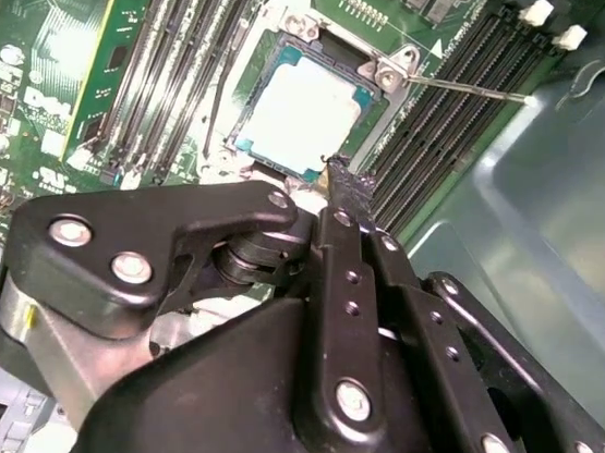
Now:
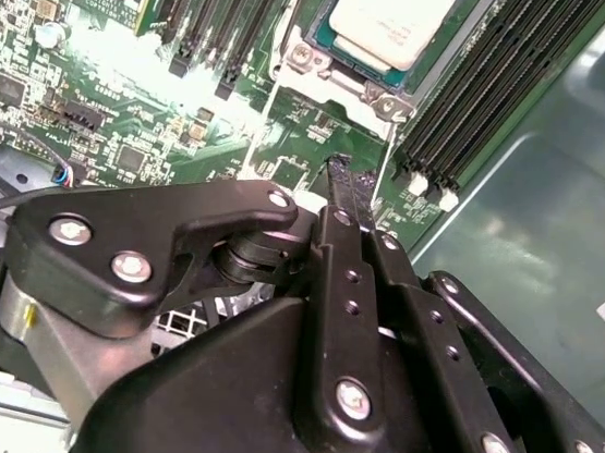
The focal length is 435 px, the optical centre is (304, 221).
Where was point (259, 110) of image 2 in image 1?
hidden
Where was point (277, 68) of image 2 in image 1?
[204, 167]
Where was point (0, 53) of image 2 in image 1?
out of view
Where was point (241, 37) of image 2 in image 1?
[168, 144]
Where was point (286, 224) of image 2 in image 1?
on the gripper
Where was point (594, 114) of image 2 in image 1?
[490, 214]
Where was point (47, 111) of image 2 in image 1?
out of view
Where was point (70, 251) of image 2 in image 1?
on the gripper
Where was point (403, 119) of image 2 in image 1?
hidden
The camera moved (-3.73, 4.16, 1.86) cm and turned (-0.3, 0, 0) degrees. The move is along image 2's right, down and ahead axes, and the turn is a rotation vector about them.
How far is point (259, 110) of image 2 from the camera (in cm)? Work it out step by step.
Same point in image 1: hidden, so can't triangulate
Depth ~ 20.6 cm
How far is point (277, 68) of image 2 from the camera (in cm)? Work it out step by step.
Same point in image 1: (204, 167)
Lens distortion: small
With the camera's turn undone = (204, 167) rotated by (0.3, 0, 0) degrees = (204, 165)
Disparity in y = 165 - 68 = 97 px
Pixels from centre = 165 - 221 = -56 px
Depth = (focal length * move down - pixels from centre * move ahead) / disparity = (435 * 4.16 - (-56) * 1.86) / 97 = (1809.6 - (-104.16)) / 97 = 1913.76 / 97 = 19.7 cm
